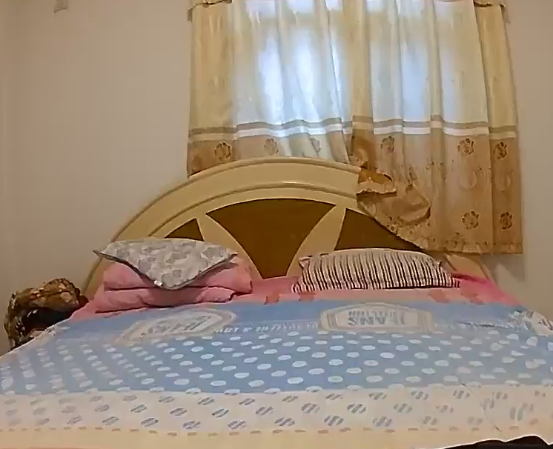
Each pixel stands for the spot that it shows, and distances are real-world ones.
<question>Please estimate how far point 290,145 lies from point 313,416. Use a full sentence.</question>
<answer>Taking depth into account, point 290,145 and point 313,416 are 1.59 meters apart.</answer>
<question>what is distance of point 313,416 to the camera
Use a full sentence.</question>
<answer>In this image, the depth of point 313,416 is roughly 0.64 meters.</answer>
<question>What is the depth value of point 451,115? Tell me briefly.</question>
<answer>Point 451,115 appears at a camera distance of 1.94 meters.</answer>
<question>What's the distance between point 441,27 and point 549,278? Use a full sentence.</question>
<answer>The actual distance between point 441,27 and point 549,278 is close to 1.33 meters.</answer>
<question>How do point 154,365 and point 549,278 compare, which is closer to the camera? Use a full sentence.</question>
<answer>From the camera's viewpoint, the closer of point 154,365 and point 549,278 is point 154,365.</answer>
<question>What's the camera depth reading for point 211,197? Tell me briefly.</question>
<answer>The z-distance from the camera to point 211,197 is 2.07 meters.</answer>
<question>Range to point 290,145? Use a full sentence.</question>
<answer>From the viewpoint of this photo, point 290,145 is 2.08 meters away.</answer>
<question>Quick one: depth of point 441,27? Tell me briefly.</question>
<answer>Point 441,27 has a depth from the camera of 1.96 meters.</answer>
